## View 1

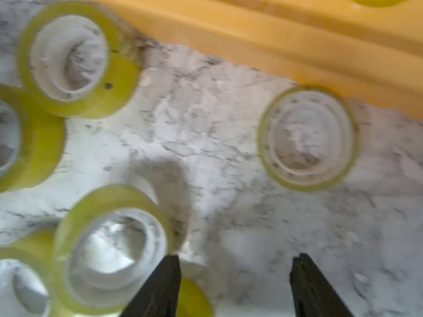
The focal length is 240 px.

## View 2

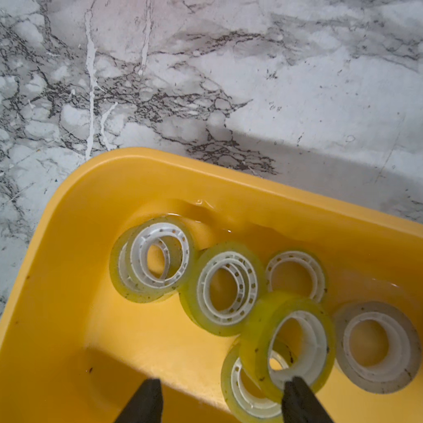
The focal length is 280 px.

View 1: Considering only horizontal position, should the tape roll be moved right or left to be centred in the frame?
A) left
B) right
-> B)
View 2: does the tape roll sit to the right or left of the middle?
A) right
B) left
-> A)
